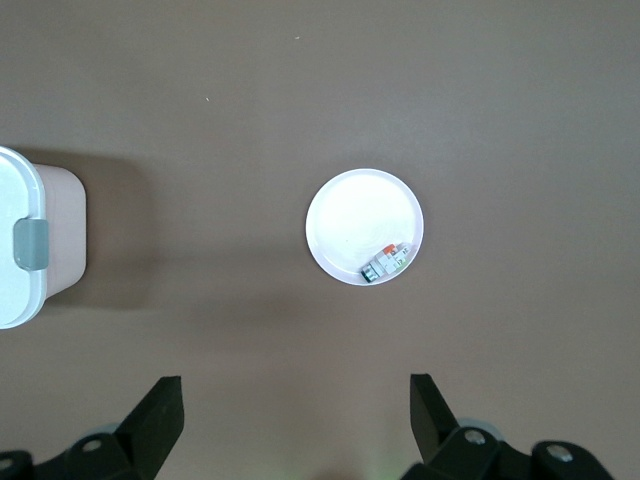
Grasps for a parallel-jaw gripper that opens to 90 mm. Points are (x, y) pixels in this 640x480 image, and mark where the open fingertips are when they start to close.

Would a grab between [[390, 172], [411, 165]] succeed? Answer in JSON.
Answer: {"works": false, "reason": "finger_hits_object"}

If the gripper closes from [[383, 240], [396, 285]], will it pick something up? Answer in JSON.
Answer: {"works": true}

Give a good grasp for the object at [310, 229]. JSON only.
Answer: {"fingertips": [[398, 201], [416, 188]]}

